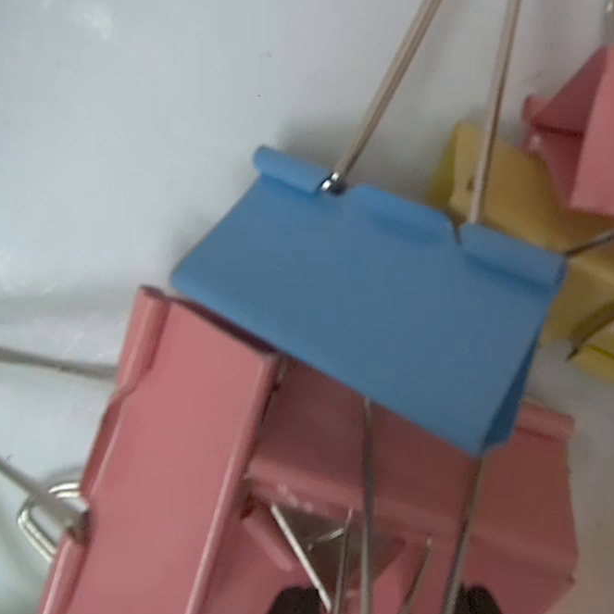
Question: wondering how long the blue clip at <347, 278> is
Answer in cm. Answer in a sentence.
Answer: In the real world, the longest dimension of the blue clip at <347, 278> is about 4.8 cm.

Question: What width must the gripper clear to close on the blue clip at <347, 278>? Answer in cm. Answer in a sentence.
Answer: The breadth of the blue clip at <347, 278> is about 2.6 cm.

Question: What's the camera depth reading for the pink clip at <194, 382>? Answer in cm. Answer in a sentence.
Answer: Seen from the camera, the pink clip at <194, 382> lies at a depth of 9.0 cm.

